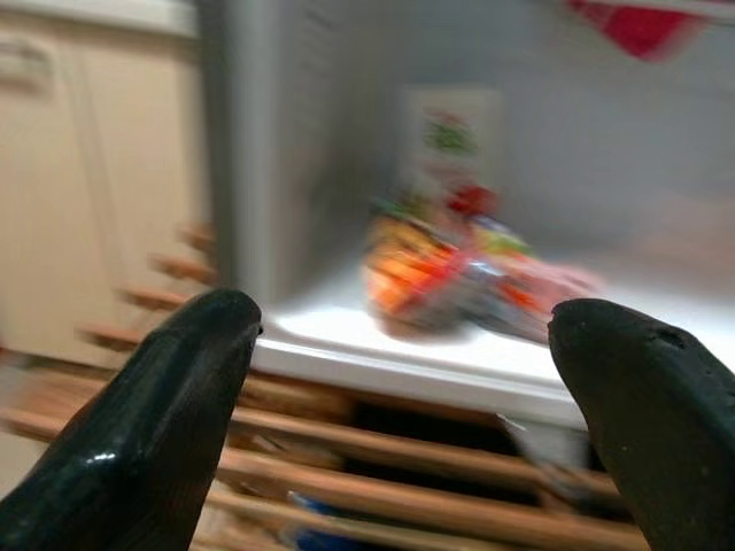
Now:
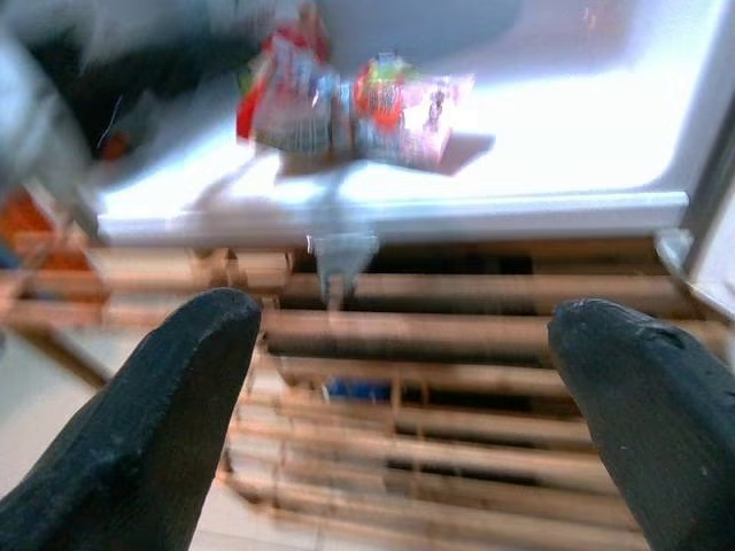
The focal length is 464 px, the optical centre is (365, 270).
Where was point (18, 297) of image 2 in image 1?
hidden
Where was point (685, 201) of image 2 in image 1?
out of view
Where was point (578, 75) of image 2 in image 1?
[723, 306]
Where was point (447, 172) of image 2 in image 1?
hidden
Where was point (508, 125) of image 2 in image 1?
hidden
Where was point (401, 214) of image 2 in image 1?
hidden
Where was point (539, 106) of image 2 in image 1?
[708, 328]
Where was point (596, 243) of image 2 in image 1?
out of view
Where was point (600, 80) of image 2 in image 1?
out of view
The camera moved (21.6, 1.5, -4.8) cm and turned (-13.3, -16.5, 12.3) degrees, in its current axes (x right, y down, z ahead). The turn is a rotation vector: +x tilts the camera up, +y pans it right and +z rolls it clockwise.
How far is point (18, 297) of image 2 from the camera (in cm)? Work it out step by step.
Match in image 1: hidden, so can't triangulate
Depth ≈ 34.8 cm
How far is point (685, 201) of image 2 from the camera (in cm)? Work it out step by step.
Match in image 1: out of view, so can't triangulate
Depth ≈ 21.8 cm
